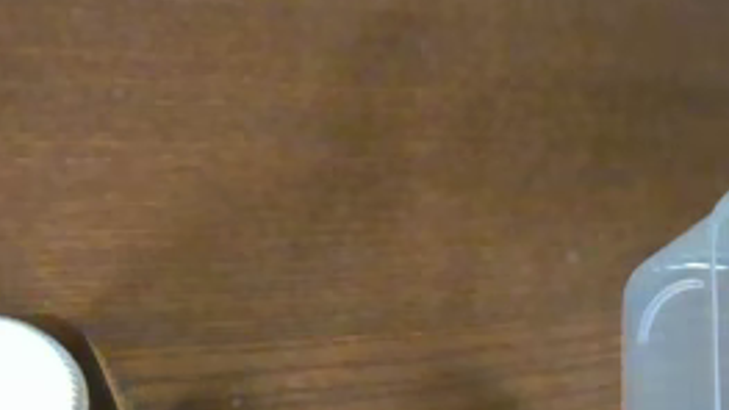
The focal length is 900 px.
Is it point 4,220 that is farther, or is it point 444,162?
point 444,162

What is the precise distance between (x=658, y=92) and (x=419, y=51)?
0.09 meters

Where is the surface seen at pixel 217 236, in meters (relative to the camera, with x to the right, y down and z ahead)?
(-0.044, 0.010, 0.279)

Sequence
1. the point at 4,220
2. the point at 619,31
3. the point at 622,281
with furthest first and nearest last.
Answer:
1. the point at 619,31
2. the point at 622,281
3. the point at 4,220

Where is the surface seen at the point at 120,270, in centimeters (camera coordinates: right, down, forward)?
(-7.2, 2.0, 27.2)

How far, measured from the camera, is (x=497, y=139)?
11.95 inches

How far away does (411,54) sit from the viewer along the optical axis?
310 millimetres

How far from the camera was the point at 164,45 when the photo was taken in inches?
11.72

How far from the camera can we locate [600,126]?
0.31 metres

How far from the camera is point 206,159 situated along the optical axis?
0.942 ft

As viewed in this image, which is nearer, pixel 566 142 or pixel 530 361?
pixel 530 361

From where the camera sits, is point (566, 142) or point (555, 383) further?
point (566, 142)

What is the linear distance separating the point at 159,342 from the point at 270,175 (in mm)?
62

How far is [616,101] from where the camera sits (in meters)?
0.32

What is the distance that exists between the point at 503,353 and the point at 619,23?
130 mm

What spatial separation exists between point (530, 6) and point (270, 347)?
0.15 m

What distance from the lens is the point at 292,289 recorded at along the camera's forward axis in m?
0.28

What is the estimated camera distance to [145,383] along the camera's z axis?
26.2cm

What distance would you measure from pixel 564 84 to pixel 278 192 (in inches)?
4.20

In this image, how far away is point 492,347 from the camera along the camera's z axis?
280mm

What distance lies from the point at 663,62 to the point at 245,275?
0.17m

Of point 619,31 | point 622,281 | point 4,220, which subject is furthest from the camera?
point 619,31

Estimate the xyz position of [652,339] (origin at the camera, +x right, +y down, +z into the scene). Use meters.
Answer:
(0.095, 0.044, 0.287)
